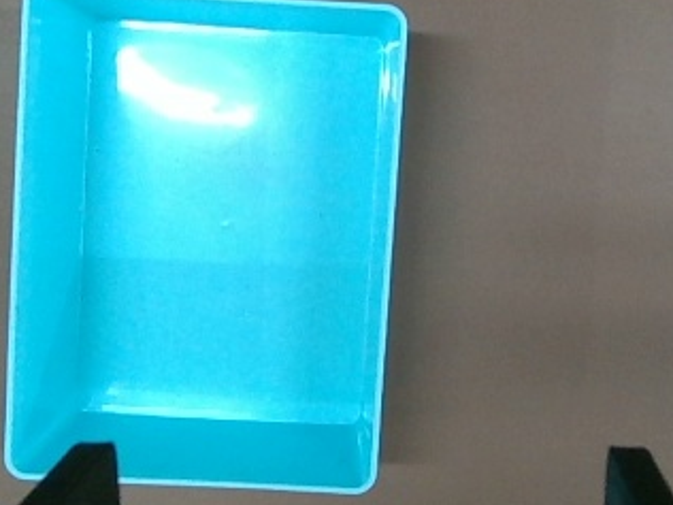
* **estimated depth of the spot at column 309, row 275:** 0.642 metres
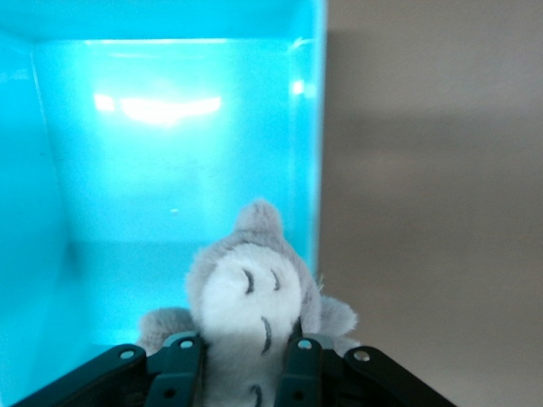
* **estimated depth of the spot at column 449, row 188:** 0.301 metres
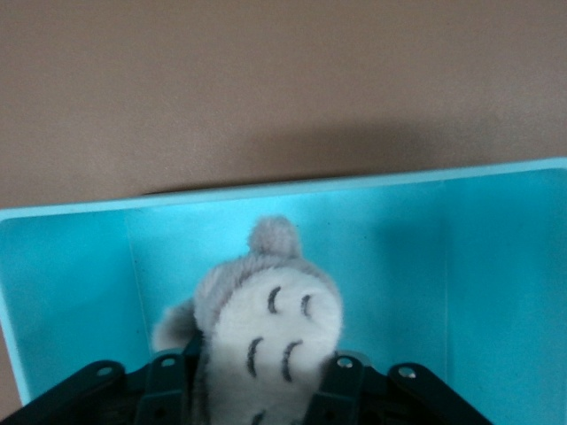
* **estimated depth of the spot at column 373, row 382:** 0.109 metres
